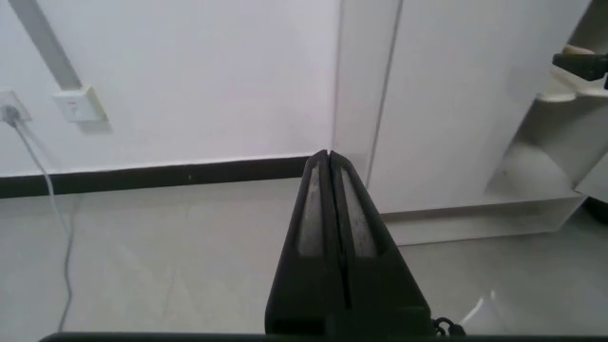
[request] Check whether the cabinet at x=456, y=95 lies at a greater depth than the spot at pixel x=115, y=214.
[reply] Nope.
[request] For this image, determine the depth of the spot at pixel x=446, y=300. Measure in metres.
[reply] 0.598
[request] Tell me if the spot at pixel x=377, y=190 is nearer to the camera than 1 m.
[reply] Yep.
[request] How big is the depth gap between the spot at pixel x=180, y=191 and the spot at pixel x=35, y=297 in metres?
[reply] 0.174
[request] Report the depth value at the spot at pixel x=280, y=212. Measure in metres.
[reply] 0.734
